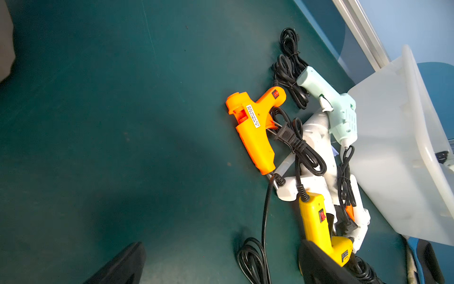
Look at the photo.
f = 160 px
1. What's the hand-relative offset to the orange gun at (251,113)?
Right 31 mm, then up 40 mm, then forward 120 mm
